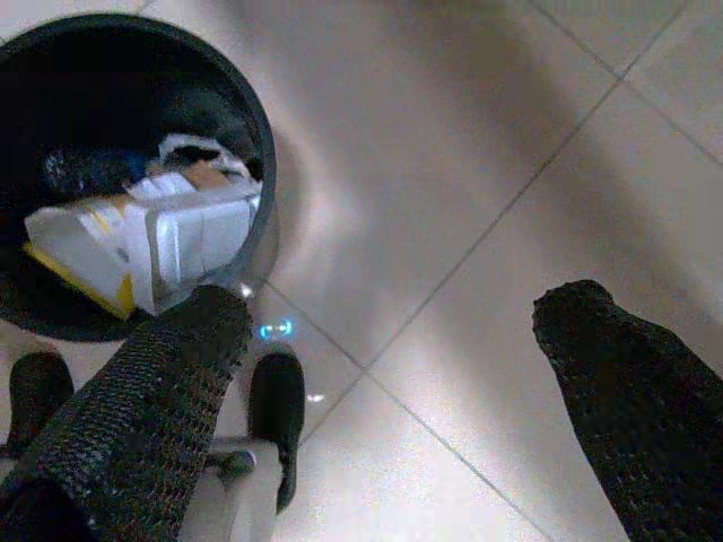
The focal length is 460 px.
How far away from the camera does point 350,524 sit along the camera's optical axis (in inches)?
21.67

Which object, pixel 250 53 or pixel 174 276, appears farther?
pixel 250 53

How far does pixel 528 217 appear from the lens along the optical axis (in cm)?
59.0

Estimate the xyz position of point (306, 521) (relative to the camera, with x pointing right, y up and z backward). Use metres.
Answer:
(-0.065, -0.313, -0.548)

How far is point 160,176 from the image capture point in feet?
1.47

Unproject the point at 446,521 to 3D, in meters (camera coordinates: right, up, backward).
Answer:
(0.108, -0.319, -0.558)

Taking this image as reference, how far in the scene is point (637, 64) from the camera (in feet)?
1.98

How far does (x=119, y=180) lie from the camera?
458 millimetres

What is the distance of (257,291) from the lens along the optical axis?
1.864 ft

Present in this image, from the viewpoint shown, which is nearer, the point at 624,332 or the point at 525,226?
the point at 624,332

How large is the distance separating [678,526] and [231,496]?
0.804 ft

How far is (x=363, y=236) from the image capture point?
1.896ft

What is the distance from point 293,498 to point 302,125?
1.505 ft

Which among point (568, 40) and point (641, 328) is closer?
point (641, 328)

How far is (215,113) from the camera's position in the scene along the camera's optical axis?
1.560 feet

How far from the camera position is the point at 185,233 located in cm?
41.9

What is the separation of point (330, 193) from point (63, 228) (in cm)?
29.1

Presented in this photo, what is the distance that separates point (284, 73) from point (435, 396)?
45.1cm

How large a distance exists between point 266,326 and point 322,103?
29.2cm

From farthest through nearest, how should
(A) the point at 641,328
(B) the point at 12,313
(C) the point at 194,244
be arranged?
1. (C) the point at 194,244
2. (B) the point at 12,313
3. (A) the point at 641,328

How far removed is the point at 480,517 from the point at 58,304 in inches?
20.78

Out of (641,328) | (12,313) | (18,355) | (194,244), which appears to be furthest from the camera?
(18,355)

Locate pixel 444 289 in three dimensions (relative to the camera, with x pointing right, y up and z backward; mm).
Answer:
(108, -32, -580)
